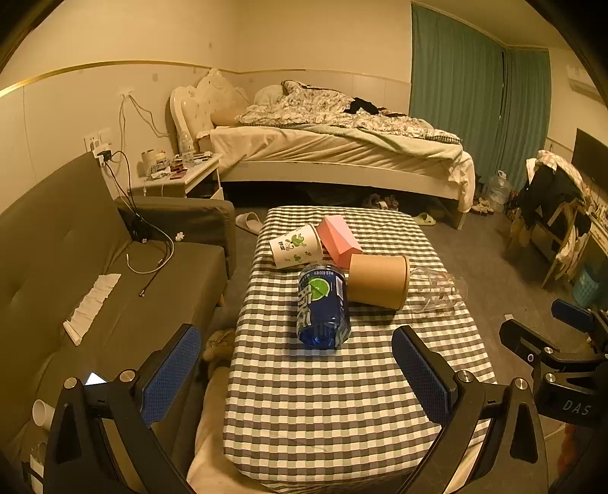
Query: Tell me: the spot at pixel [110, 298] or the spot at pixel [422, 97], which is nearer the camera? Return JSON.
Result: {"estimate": "spot at pixel [110, 298]"}
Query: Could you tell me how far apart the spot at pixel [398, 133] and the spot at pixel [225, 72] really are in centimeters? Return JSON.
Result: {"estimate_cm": 189}
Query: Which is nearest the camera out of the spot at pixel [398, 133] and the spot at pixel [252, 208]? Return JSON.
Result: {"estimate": "spot at pixel [398, 133]"}
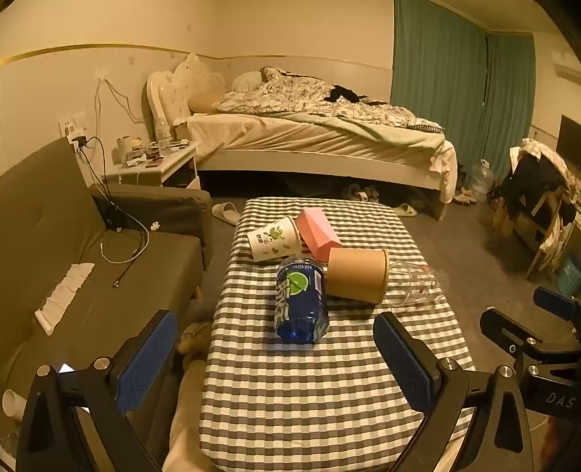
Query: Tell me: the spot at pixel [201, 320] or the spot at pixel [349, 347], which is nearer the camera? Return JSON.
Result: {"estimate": "spot at pixel [349, 347]"}
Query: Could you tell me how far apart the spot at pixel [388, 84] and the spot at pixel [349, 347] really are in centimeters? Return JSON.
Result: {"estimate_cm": 304}
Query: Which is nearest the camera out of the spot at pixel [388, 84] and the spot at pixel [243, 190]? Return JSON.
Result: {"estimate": "spot at pixel [243, 190]"}
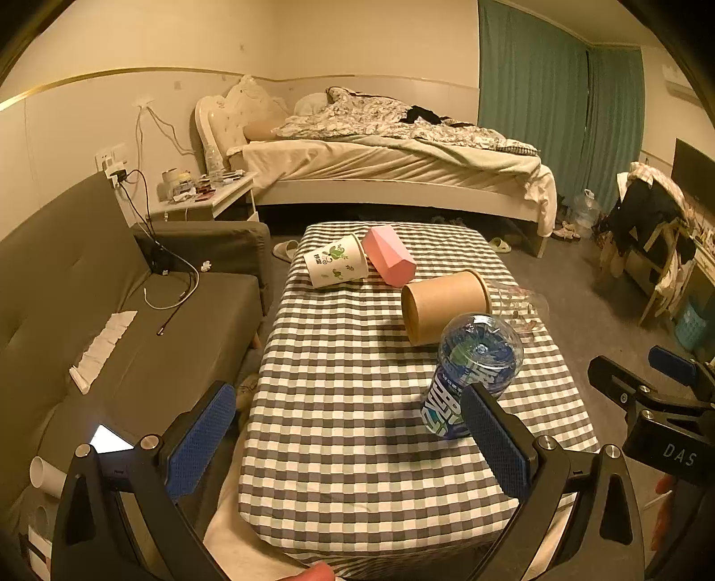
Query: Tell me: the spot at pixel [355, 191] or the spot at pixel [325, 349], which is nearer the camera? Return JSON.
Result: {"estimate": "spot at pixel [325, 349]"}
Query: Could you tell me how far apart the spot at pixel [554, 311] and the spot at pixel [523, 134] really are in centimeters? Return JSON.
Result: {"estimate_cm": 239}
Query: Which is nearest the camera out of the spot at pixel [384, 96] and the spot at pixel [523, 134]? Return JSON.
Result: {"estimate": "spot at pixel [384, 96]"}
